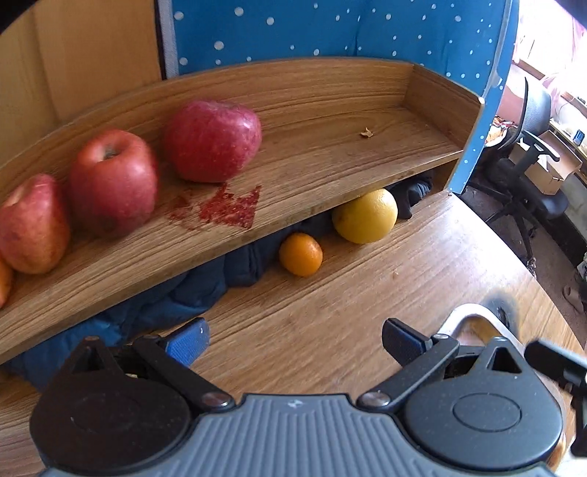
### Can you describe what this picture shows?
A dark gripper reaches over a wooden surface with a small orange fruit and a yellow fruit on it, next to a raised wooden shelf holding red fruit, with a blue cloth tucked beneath its edge.

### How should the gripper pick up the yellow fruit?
Close the fingers gently around its sides and lift it slowly so that it isn't squeezed or bruised.

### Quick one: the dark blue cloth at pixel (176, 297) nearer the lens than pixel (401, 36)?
yes

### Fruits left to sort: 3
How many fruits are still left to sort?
There are 3 fruits left to sort.

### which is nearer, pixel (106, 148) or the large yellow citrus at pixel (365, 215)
pixel (106, 148)

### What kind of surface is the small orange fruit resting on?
It is resting on a wooden surface with a visible grain.

